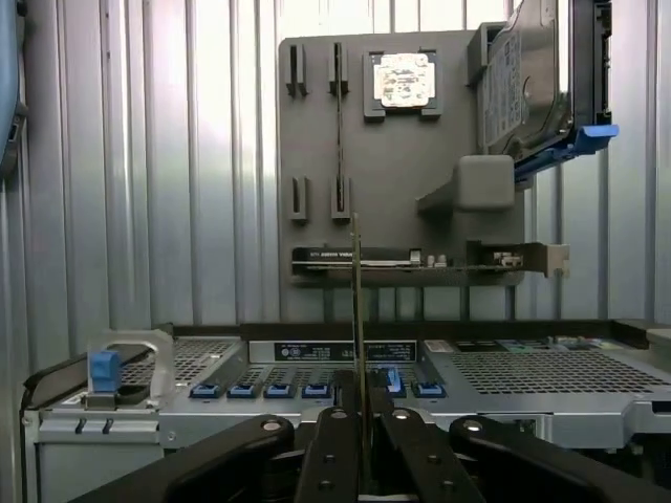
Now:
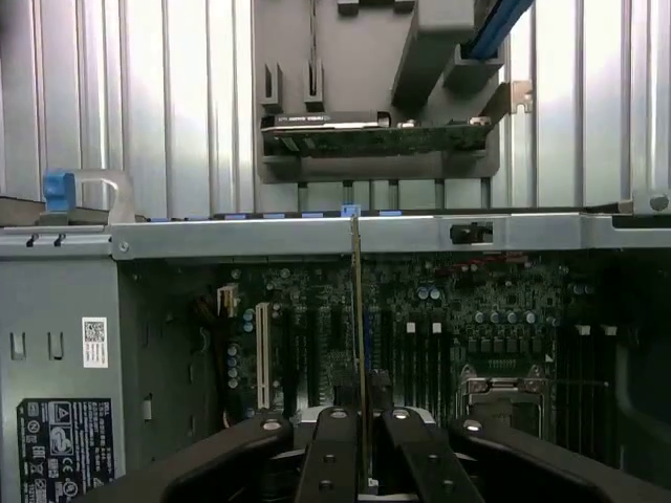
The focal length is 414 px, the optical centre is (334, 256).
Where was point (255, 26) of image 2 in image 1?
[281, 134]
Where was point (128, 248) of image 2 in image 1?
[175, 438]
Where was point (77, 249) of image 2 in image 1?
[125, 437]
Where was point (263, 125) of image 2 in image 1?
[295, 257]
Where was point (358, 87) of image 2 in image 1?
[384, 197]
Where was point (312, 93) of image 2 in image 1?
[340, 209]
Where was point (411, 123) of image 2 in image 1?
[443, 261]
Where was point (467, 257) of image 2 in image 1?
hidden
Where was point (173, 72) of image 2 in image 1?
[199, 178]
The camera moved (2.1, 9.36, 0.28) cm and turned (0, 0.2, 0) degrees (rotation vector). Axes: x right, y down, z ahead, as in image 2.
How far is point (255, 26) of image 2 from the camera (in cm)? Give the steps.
Match in image 1: (281, 134)
Lens distortion: small
Corrected for the turn = (281, 134) rotated by (0, -0.2, 0) degrees = (280, 134)
Parallax in y = 134 - 26 = 108 px
Pixels from centre = 134 - 256 = -122 px
Depth = (focal length · move down - pixels from centre · move ahead) / parallax = (414 · 9.36 - (-122) · 0.28) / 108 = (3875.04 - (-34.16)) / 108 = 3909.2 / 108 = 36.2 cm
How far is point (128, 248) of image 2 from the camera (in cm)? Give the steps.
Match in image 1: (175, 438)
Lens distortion: small
Corrected for the turn = (175, 438) rotated by (0, -0.2, 0) degrees = (173, 438)
Parallax in y = 438 - 248 = 190 px
Pixels from centre = 438 - 256 = 182 px
Depth = (focal length · move down - pixels from centre · move ahead) / parallax = (414 · 9.36 - 182 · 0.28) / 190 = (3875.04 - 50.96) / 190 = 3824.08 / 190 = 20.1 cm
